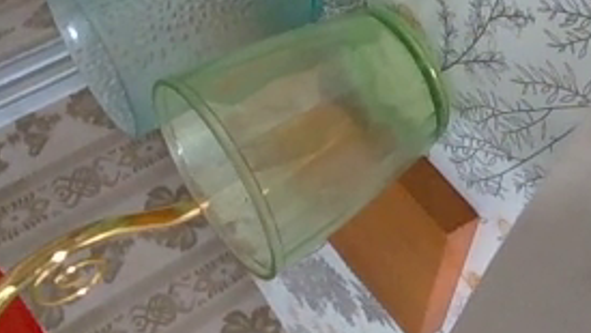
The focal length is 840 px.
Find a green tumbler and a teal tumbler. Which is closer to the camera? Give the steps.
Green tumbler: pixel (291, 132), depth ≈ 28.5 cm
Teal tumbler: pixel (147, 9), depth ≈ 32.0 cm
Compare the depths: 28.5 < 32.0
Answer: green tumbler
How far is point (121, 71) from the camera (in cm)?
31.3
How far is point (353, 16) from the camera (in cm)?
32.9
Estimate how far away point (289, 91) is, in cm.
28.9
